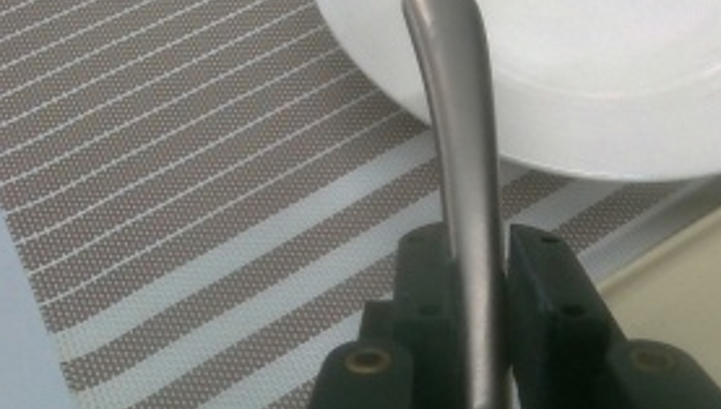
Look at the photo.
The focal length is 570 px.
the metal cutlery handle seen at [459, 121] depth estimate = 9.7 cm
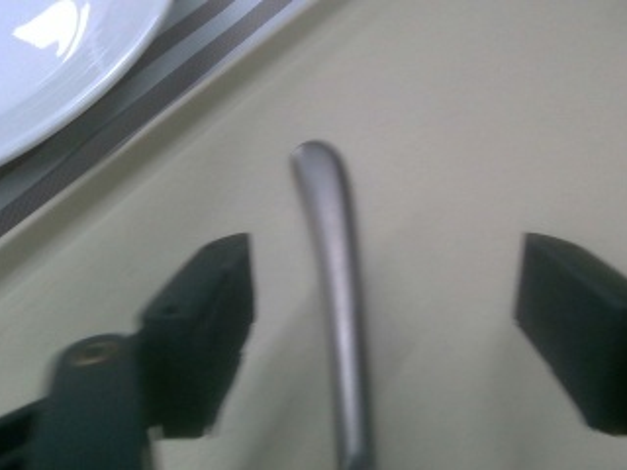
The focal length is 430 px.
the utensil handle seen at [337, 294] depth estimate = 14.1 cm
